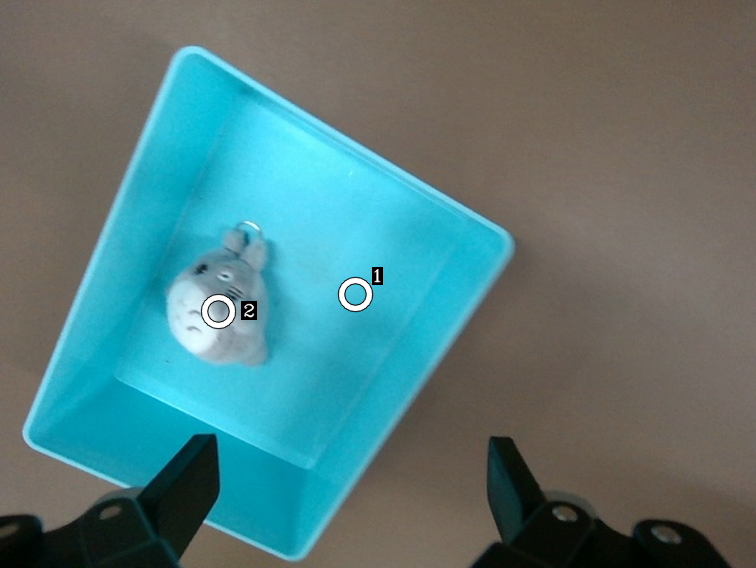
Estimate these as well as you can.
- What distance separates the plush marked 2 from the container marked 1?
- 0.124 m or so.
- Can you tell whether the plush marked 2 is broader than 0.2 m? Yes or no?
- No.
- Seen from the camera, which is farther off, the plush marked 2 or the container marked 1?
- The container, by depth.
